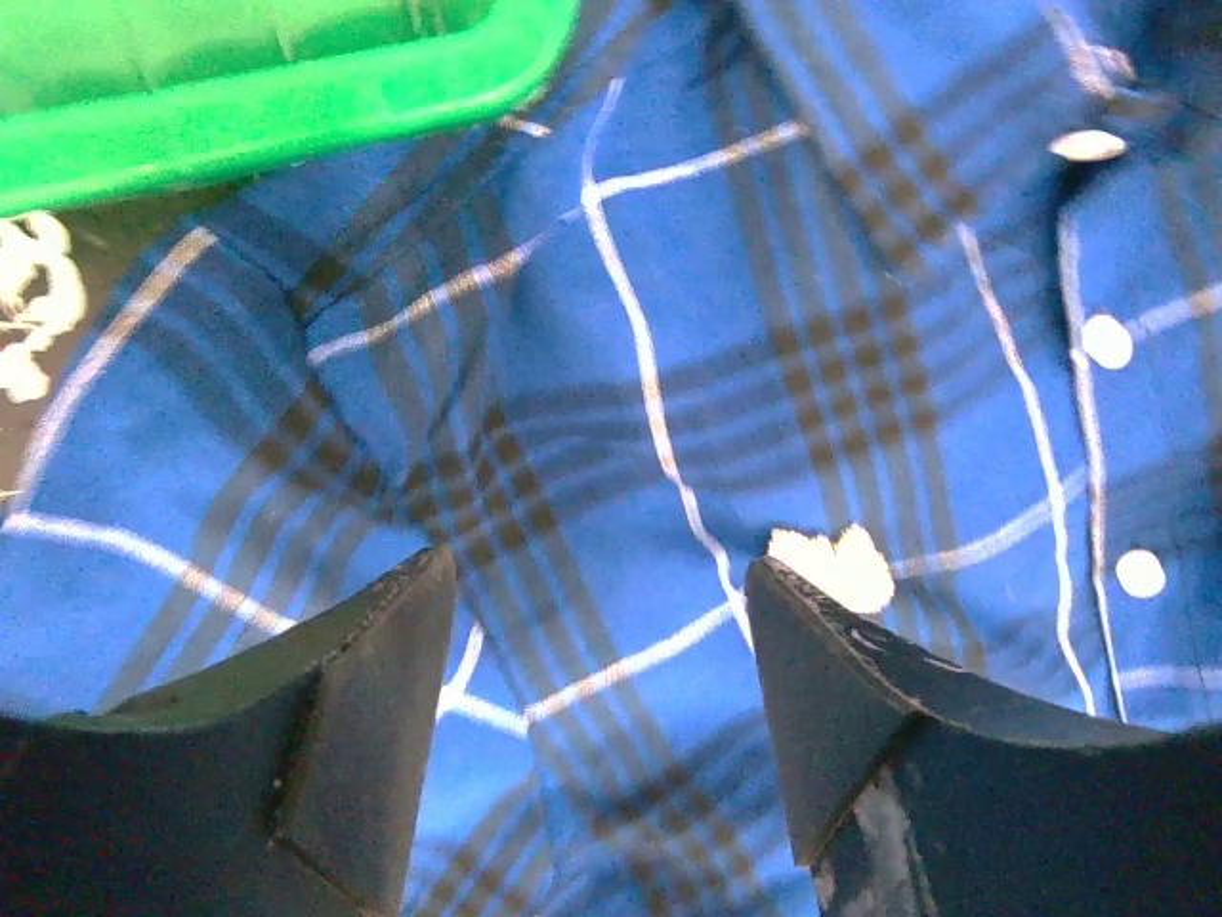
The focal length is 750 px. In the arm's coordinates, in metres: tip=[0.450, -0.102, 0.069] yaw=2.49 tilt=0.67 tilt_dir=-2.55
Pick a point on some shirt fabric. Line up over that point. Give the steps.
Shirt fabric: pixel (778, 272)
Going straight down, the gripper lands at: (560, 495)
Offset right in the image ≈ 0.056 m
Offset up in the image ≈ 0.058 m
Image right, in the arm's axes = (cos(yaw), sin(yaw)) = (cos(2.49), sin(2.49)) = (-0.795, 0.606)
Image up, in the arm's axes = (-sin(yaw), cos(yaw)) = (-0.606, -0.795)
Move = offset right × image right + offset up × image up = 0.056 × (-0.795, 0.606) + 0.058 × (-0.606, -0.795) = (-0.080, -0.012) m
New position = tip + move = (0.450, -0.102) + (-0.080, -0.012) = (0.370, -0.114) m
Distance to move = √((-0.080)² + (-0.012)²) = 0.081 m
Lined up before moving (within 0.02 m)? 0.081 ≥ 0.02, so no
